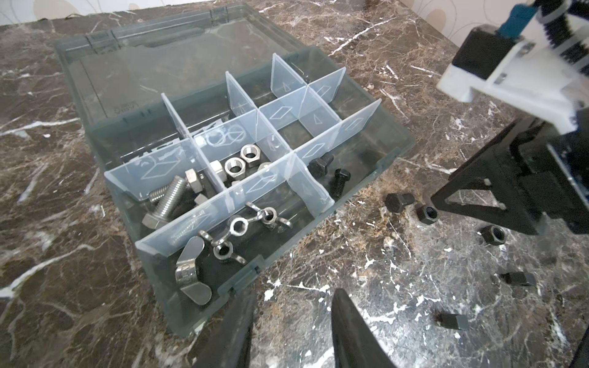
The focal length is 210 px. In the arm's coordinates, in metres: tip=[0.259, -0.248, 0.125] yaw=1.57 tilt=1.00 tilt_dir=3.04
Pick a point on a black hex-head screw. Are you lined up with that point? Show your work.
Black hex-head screw: at (342, 177)
Spot straight below the gripper: (273, 305)
Error right in the picture ≈ 0.077 m
Error up in the picture ≈ 0.127 m
Picture right, in the arm's axes = (cos(yaw), sin(yaw)) = (cos(1.57), sin(1.57)) = (0.001, 1.000)
Picture up, in the arm's axes = (-sin(yaw), cos(yaw)) = (-1.000, 0.001)
Move = error right · picture right + error up · picture up = 0.077 · (0.001, 1.000) + 0.127 · (-1.000, 0.001) = (-0.127, 0.077) m
Goal = tip + move = (0.259, -0.248) + (-0.127, 0.077) = (0.132, -0.171) m
Distance to move = √((-0.127)² + 0.077²) = 0.149 m
Lined up (within 0.02 m)? 0.149 ≥ 0.02, so no
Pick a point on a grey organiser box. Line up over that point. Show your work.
Grey organiser box: at (150, 93)
Spot straight below the gripper: (273, 305)
Error right in the picture ≈ -0.178 m
Error up in the picture ≈ 0.235 m
Picture right, in the arm's axes = (cos(yaw), sin(yaw)) = (cos(1.57), sin(1.57)) = (0.001, 1.000)
Picture up, in the arm's axes = (-sin(yaw), cos(yaw)) = (-1.000, 0.001)
Move = error right · picture right + error up · picture up = -0.178 · (0.001, 1.000) + 0.235 · (-1.000, 0.001) = (-0.235, -0.178) m
Goal = tip + move = (0.259, -0.248) + (-0.235, -0.178) = (0.024, -0.426) m
Distance to move = √((-0.235)² + (-0.178)²) = 0.295 m
Lined up before moving (within 0.02 m)? 0.295 ≥ 0.02, so no
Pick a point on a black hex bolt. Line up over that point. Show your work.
Black hex bolt: at (395, 201)
Spot straight below the gripper: (273, 305)
Error right in the picture ≈ 0.144 m
Error up in the picture ≈ 0.103 m
Picture right, in the arm's axes = (cos(yaw), sin(yaw)) = (cos(1.57), sin(1.57)) = (0.001, 1.000)
Picture up, in the arm's axes = (-sin(yaw), cos(yaw)) = (-1.000, 0.001)
Move = error right · picture right + error up · picture up = 0.144 · (0.001, 1.000) + 0.103 · (-1.000, 0.001) = (-0.103, 0.144) m
Goal = tip + move = (0.259, -0.248) + (-0.103, 0.144) = (0.156, -0.104) m
Distance to move = √((-0.103)² + 0.144²) = 0.177 m
Lined up before moving (within 0.02 m)? 0.177 ≥ 0.02, so no
